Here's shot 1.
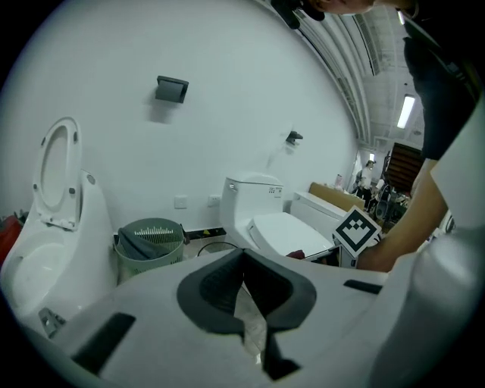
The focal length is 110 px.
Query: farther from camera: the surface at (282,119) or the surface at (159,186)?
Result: the surface at (282,119)
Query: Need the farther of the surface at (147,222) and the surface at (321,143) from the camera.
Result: the surface at (321,143)
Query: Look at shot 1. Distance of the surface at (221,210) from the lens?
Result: 71.6 cm
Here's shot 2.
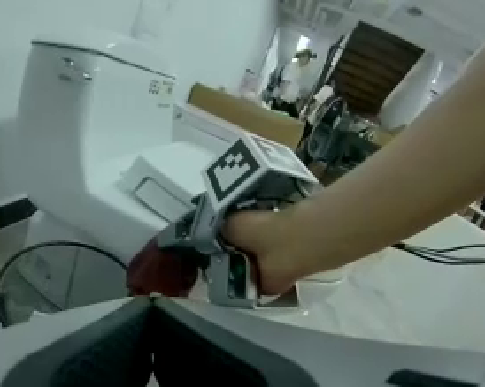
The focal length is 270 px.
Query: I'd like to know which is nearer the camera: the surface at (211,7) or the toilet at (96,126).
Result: the toilet at (96,126)
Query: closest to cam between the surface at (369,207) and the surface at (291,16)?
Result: the surface at (369,207)
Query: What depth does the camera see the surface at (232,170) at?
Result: 25.7 cm
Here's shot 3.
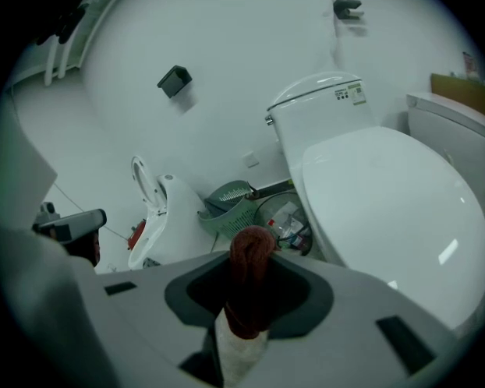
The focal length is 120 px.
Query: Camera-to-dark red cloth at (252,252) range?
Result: 8.9 cm
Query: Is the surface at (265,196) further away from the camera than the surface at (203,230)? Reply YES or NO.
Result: YES
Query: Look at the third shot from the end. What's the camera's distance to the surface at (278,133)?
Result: 99.3 cm
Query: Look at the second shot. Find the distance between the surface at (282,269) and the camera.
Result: 22.9 cm
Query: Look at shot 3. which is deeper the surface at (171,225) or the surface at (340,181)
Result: the surface at (171,225)
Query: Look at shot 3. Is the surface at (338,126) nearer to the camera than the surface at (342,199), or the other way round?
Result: the surface at (342,199)
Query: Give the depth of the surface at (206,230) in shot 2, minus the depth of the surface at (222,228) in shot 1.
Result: -78.7 cm
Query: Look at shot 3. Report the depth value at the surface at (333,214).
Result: 14.6 cm
